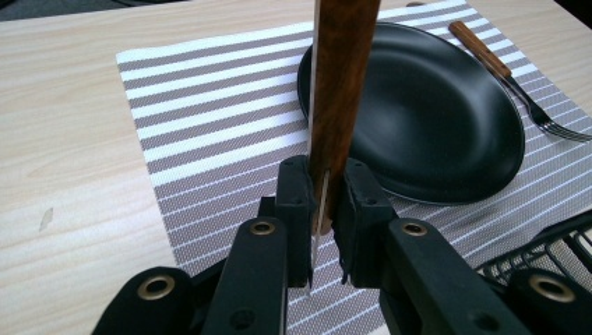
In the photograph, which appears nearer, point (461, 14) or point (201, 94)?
point (201, 94)

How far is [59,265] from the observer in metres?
0.190

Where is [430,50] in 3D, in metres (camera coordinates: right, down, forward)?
(0.143, -0.124, 0.320)

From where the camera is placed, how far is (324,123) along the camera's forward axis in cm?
7.7

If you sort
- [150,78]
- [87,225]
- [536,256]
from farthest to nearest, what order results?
[150,78]
[536,256]
[87,225]

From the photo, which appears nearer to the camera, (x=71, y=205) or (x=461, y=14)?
(x=71, y=205)

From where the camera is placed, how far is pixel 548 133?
1.027 feet

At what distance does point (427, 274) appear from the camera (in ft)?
0.190

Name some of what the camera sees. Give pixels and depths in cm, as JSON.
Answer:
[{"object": "knife", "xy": [339, 90], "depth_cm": 6.9}]

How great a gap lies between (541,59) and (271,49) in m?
0.341

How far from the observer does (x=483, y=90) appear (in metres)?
0.300

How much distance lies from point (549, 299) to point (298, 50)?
1.017 ft

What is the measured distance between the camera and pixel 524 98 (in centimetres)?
33.0

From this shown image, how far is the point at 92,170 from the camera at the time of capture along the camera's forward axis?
0.225m

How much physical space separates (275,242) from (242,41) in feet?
0.977

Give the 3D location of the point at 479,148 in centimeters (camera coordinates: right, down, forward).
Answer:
(16.7, -1.7, 27.4)

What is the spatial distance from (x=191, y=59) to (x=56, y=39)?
0.126 m

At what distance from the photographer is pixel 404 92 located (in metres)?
0.301
